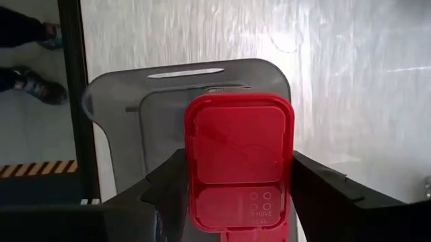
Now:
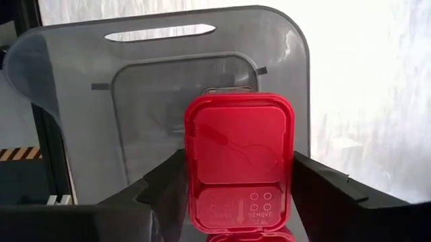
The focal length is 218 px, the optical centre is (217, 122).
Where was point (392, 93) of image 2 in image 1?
[361, 113]
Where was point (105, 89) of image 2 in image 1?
[135, 111]
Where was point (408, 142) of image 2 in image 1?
[376, 153]
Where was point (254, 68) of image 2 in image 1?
hidden
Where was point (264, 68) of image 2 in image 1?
hidden
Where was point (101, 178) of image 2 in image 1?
[127, 183]
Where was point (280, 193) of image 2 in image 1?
moved
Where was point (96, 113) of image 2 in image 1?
[126, 130]
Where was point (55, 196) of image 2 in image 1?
[86, 200]
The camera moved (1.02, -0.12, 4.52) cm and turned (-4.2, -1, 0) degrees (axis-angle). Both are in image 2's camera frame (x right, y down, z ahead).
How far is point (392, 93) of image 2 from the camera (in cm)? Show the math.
Same point in image 1: (361, 113)
Lens distortion: small
Without the rotation = (361, 113) rotated by (4.2, 1, 0) degrees = (367, 97)
Disparity in x = 367 - 392 = -25 px
Pixels from centre = 367 - 217 = 150 px
Depth = (focal length * move right - pixels from centre * move ahead) / disparity = (218 * 1.02 - 150 * 4.52) / (-25) = (222.36 - 678) / (-25) = -455.64 / (-25) = 18.2 cm
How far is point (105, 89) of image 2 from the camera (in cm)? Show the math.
Same point in image 1: (135, 111)
Lens distortion: small
Without the rotation = (135, 111) rotated by (4.2, 1, 0) degrees = (139, 95)
Disparity in x = 139 - 105 = 34 px
Pixels from centre = 139 - 217 = -78 px
Depth = (focal length * move right - pixels from centre * move ahead) / disparity = (218 * 1.02 - (-78) * 4.52) / 34 = (222.36 - (-352.56)) / 34 = 574.92 / 34 = 16.9 cm
